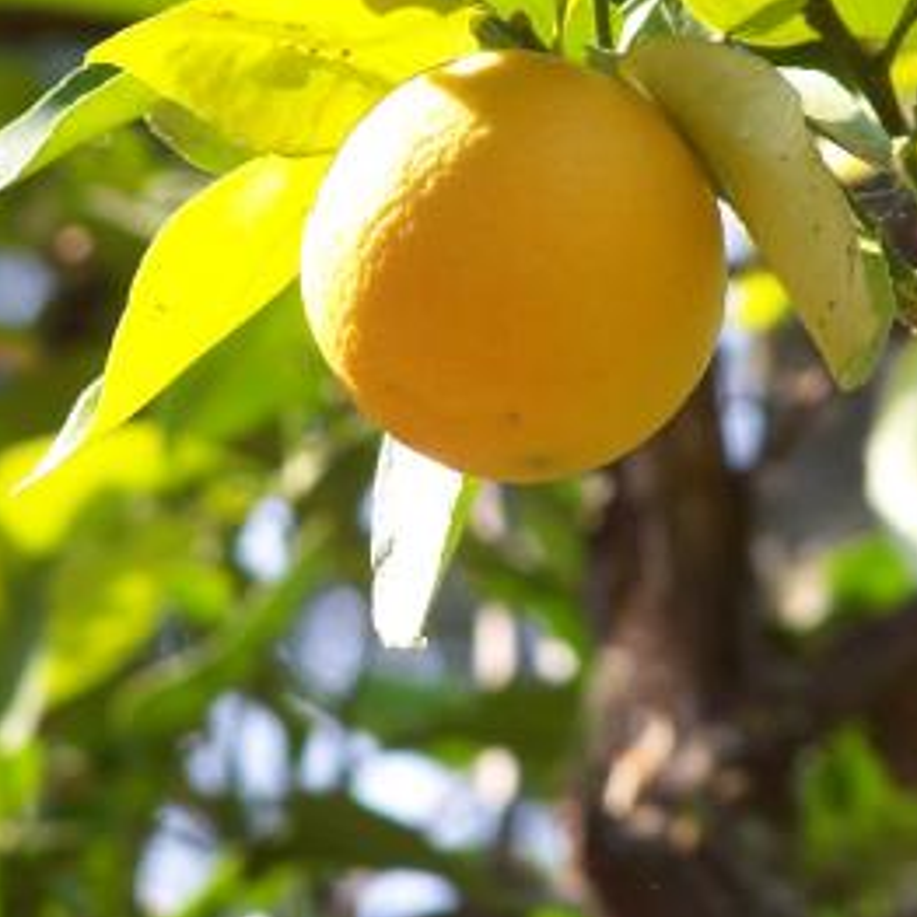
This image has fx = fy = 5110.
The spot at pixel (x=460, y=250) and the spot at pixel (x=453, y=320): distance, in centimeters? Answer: 1.2 cm
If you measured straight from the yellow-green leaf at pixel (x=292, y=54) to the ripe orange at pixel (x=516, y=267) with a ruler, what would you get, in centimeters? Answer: 7.3 cm
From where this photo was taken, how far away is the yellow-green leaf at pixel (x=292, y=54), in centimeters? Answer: 90.9 cm
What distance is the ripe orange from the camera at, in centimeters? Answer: 86.3 cm
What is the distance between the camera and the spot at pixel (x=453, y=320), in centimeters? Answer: 86.3 cm
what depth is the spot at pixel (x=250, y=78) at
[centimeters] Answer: 90.6 cm
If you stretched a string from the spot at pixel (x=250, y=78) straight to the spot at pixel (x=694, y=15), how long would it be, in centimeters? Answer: 9.0 cm
